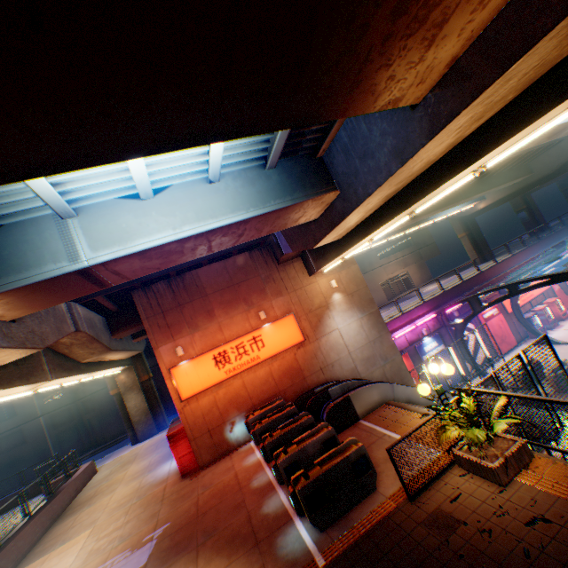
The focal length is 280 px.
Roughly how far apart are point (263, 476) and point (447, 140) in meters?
11.4

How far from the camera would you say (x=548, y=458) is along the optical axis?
5738 mm

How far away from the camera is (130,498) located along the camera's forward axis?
13.1 metres

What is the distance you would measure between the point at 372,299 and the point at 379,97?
44.2ft

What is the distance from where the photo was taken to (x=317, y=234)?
11086 millimetres

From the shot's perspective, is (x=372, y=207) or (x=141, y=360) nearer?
(x=372, y=207)

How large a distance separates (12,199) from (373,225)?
980cm

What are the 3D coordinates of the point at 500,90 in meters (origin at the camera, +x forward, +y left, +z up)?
(4.90, -3.75, 3.35)

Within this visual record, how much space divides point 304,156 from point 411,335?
1836cm

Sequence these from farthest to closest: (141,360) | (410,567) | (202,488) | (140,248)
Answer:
(141,360)
(202,488)
(140,248)
(410,567)

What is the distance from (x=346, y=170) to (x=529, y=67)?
4307mm

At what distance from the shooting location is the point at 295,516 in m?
7.27

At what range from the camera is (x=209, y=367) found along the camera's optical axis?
13.7 meters

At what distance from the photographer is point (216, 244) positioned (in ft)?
29.1

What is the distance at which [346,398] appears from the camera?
35.7ft

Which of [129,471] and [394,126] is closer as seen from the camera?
[394,126]

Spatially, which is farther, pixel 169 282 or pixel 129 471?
pixel 129 471

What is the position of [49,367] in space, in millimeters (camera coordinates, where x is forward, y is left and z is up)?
(11320, 9357, -3343)

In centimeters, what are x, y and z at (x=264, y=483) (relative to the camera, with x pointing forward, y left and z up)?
(941, 63, -660)

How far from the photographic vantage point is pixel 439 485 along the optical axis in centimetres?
625

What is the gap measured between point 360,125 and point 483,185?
27.5 meters

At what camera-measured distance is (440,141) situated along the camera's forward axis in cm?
607

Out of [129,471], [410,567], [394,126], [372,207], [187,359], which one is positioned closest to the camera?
[410,567]
